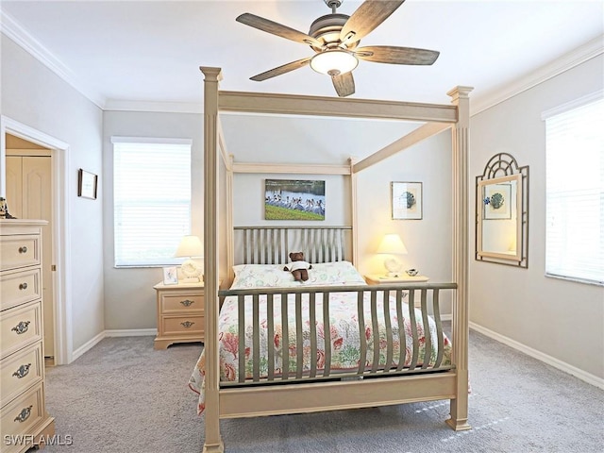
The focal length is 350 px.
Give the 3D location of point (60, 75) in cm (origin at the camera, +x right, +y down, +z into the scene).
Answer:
(-218, -136, 317)

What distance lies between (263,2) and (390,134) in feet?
9.03

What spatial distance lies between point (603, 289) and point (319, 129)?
10.6 ft

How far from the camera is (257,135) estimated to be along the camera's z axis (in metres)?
4.33

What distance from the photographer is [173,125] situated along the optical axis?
164 inches

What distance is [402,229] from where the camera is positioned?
4641 mm

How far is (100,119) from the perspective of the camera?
4008 millimetres

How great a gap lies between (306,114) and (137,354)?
294 centimetres

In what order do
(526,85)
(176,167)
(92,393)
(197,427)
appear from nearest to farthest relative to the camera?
(197,427)
(92,393)
(526,85)
(176,167)

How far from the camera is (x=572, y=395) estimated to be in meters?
2.60

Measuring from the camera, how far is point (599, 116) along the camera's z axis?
2.83m

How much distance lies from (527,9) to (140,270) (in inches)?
170

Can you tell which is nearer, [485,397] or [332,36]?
[332,36]

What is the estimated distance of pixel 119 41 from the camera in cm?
274

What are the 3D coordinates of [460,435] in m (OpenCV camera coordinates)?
(0.97, 1.28, 2.14)

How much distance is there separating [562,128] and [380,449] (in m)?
3.08

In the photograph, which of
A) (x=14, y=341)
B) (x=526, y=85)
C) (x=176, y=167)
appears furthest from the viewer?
(x=176, y=167)

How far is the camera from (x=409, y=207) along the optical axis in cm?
463

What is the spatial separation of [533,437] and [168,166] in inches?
163

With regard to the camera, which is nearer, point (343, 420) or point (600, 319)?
point (343, 420)

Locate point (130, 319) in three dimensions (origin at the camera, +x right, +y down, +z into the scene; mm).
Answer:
(-2009, 1090, 4105)

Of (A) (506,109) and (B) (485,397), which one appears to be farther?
(A) (506,109)

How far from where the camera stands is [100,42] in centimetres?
275
